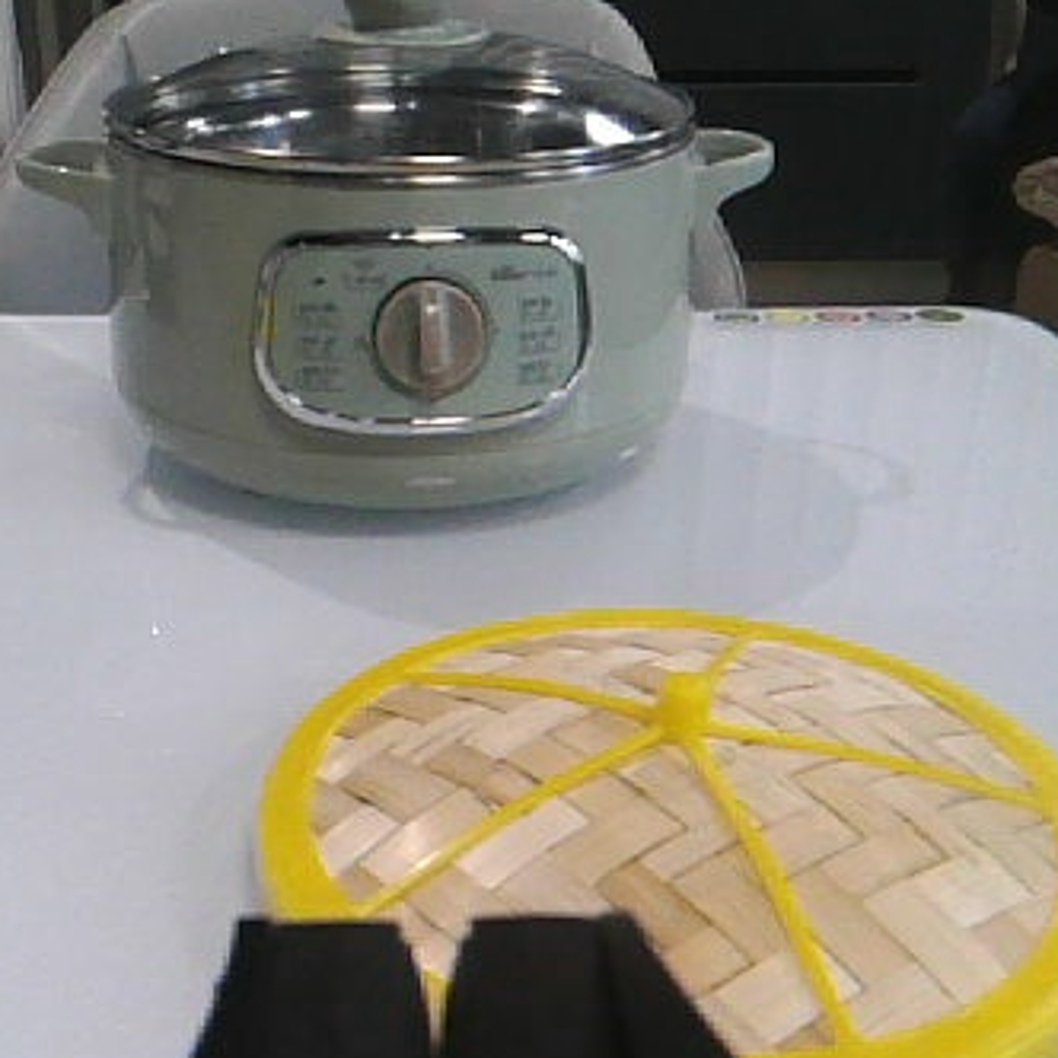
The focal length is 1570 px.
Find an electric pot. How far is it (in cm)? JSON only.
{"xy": [399, 231], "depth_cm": 54.8}
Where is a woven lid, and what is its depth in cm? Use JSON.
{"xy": [858, 862], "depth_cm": 37.2}
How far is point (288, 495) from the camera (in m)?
0.606
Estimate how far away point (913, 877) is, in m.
0.371
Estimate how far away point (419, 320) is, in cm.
55.3
